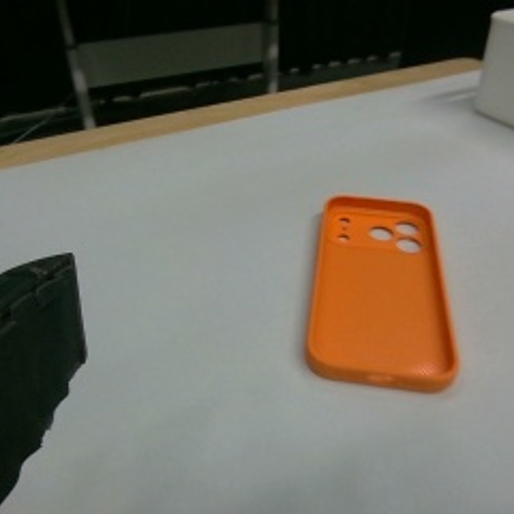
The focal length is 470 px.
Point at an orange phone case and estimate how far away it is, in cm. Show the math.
Position in the image: (382, 292)
Edges: (314, 284), (445, 300)
Span in the image = √((445 - 314)² + (300 - 284)²) = 132 px
Actual span ≈ 7.6 cm
Depth = focal length × actual span / span in the image = 470 × 7.6 / 132 = 27.1 cm
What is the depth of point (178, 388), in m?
0.219
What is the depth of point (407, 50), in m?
1.561
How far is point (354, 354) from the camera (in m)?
0.235
